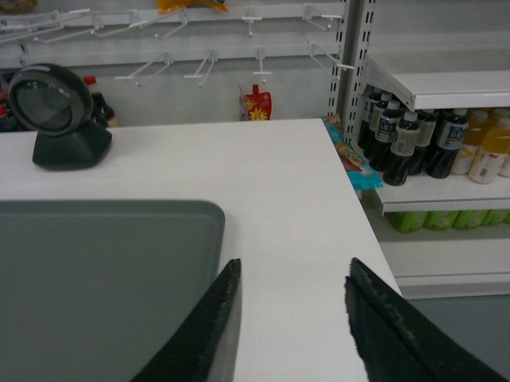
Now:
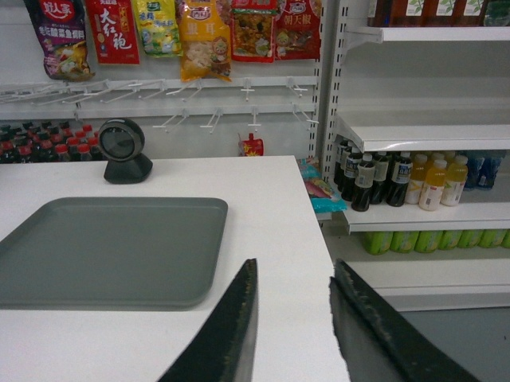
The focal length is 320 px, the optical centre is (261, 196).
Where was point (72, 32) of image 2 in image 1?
out of view
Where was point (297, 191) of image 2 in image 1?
[333, 180]
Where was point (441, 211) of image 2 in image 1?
[498, 184]
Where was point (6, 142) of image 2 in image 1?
out of view
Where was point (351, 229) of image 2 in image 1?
[384, 210]
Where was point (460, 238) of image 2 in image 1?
[509, 213]
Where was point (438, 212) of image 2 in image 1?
[493, 186]
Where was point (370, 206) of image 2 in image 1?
[408, 178]
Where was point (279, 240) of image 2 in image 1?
[315, 284]
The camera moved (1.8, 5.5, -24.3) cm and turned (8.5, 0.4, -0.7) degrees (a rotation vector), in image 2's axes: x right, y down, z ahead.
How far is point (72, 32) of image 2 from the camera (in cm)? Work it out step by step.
In image 1: out of view, so can't triangulate
Estimated depth ≈ 99.3 cm
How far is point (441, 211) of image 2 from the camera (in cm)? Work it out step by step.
In image 1: (498, 184)
Lens distortion: small
With the camera's turn undone = (498, 184) rotated by (-8.5, -0.4, 0.7) degrees = (496, 234)
Disparity in x = 496 - 441 = 55 px
Pixels from centre = 496 - 261 = 235 px
Depth = (focal length × move right - pixels from centre × move ahead) / disparity = (320 × 1.8 - 235 × (-24.3)) / 55 = (576 - (-5710.5)) / 55 = 6286.5 / 55 = 114.3 cm
